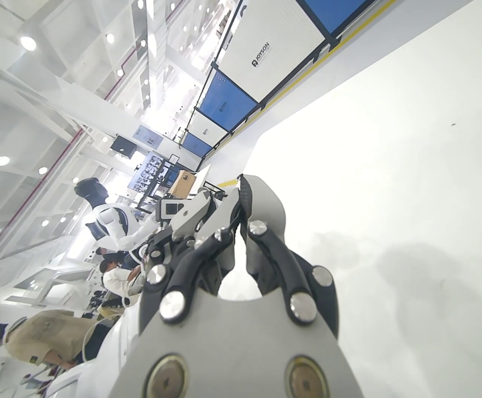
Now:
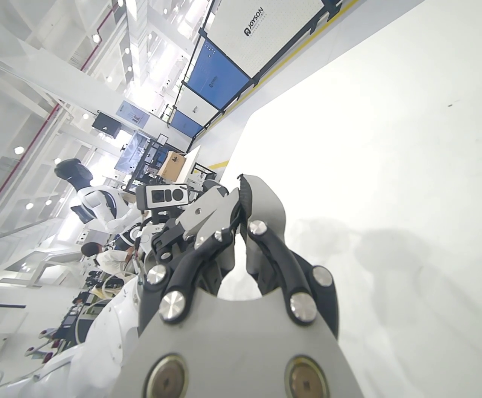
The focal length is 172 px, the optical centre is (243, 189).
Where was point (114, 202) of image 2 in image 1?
[126, 219]
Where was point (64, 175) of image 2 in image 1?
[82, 192]
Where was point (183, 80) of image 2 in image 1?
[196, 106]
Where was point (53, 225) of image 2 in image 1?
[64, 242]
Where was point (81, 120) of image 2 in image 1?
[101, 142]
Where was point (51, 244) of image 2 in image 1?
[60, 261]
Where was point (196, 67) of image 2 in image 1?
[207, 94]
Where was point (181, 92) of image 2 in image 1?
[193, 116]
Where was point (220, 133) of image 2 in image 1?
[229, 153]
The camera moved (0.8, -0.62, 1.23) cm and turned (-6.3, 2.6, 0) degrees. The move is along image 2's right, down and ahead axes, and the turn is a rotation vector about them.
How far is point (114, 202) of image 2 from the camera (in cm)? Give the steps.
In image 1: (126, 219)
Lens distortion: small
Corrected for the turn = (126, 219) rotated by (6.3, -2.6, 0) degrees = (116, 200)
Shift in x = 116 − 114 = 2 px, too small to triangulate
Estimated depth ≈ 139.8 cm
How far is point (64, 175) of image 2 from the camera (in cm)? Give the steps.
In image 1: (82, 192)
Lens distortion: too large to triangulate
Estimated depth ≈ 130.2 cm
